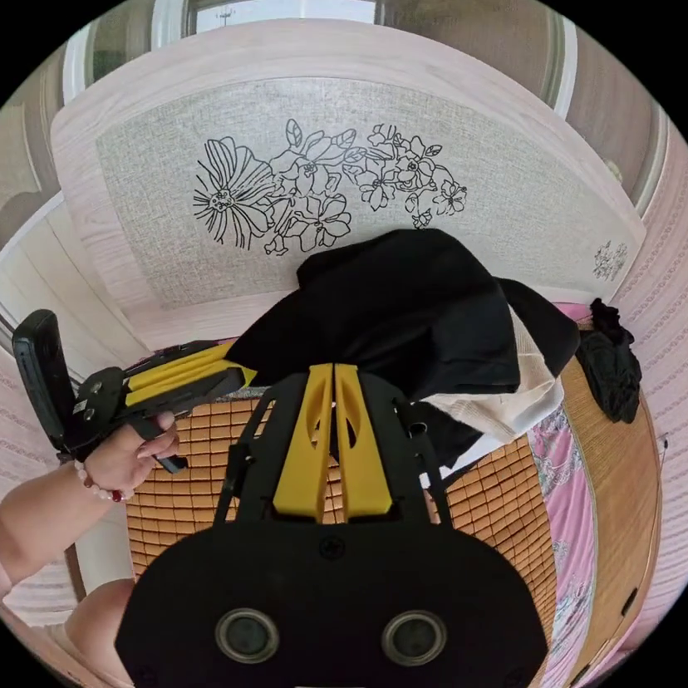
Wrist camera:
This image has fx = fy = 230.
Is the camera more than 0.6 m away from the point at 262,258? no
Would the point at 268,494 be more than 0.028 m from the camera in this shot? yes
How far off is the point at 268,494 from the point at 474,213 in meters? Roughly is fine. 0.49
